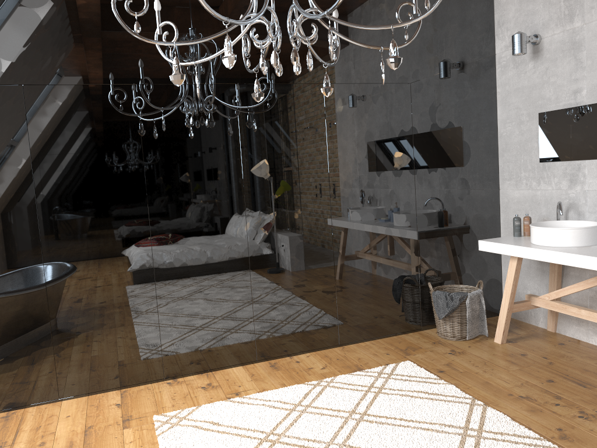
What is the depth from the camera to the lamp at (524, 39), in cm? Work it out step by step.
Edge pixels: (511, 40), (541, 40)
True size across the view: about 22.0 cm
Apparent size = 541 - 511 = 30 px
Focal length: about 520 px
Depth = focal length * true size / apparent size = 520 * 22.0 / 30 = 381.3 cm
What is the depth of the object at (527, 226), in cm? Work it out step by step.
Edge pixels: (527, 213), (527, 236)
True size across the view: about 17.2 cm
Apparent size = 236 - 213 = 23 px
Depth = focal length * true size / apparent size = 520 * 17.2 / 23 = 388.9 cm
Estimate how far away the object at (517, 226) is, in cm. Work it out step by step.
Edge pixels: (516, 214), (517, 236)
True size across the view: about 17.1 cm
Apparent size = sqrt((517 - 516)^2 + (236 - 214)^2) = 22 px
Depth = focal length * true size / apparent size = 520 * 17.1 / 22 = 404.2 cm
